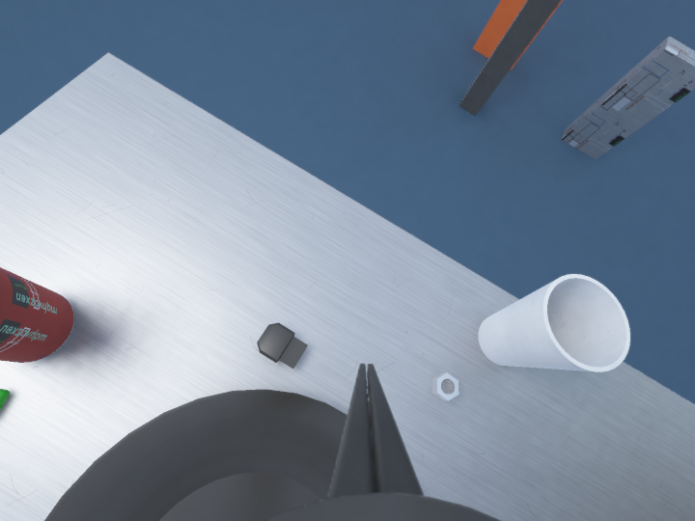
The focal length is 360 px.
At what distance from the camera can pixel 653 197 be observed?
1.709 meters

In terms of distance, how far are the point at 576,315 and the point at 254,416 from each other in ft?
0.852

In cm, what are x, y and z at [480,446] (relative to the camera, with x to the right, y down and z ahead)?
(11.1, 15.5, 29.9)

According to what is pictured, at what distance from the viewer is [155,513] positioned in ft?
0.782

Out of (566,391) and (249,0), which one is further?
(249,0)

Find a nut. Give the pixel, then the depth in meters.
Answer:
(452, 386), 0.306 meters

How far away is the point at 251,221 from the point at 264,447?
186mm

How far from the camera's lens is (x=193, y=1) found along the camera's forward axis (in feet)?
5.120

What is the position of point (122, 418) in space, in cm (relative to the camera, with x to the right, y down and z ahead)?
(-16.2, 11.3, 25.7)

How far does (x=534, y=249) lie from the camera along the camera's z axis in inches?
57.86

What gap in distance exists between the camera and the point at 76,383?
0.259 meters

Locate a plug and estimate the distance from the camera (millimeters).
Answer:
(281, 344), 284 millimeters

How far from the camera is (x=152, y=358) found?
27.4 cm

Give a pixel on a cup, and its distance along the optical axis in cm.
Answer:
(571,323), 28.8 cm

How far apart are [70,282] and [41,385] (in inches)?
3.01

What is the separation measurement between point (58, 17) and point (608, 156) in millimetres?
2466

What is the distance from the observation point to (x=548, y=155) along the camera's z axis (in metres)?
1.666

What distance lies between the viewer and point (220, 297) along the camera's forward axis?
0.980 feet

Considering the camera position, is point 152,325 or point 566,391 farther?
point 566,391
